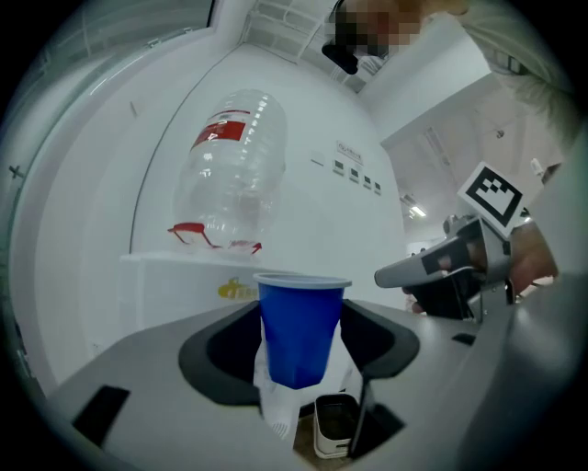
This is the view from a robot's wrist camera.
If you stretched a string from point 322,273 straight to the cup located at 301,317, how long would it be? Roughly 539 millimetres.
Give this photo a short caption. Gripper holding a blue cup near a water dispenser
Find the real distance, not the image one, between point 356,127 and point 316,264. Roughly 1294 millimetres.
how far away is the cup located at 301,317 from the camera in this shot Roughly 89 millimetres.
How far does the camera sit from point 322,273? Roughly 602 millimetres.
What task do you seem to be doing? Getting water from a dispenser
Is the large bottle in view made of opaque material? No, the large bottle is clear.
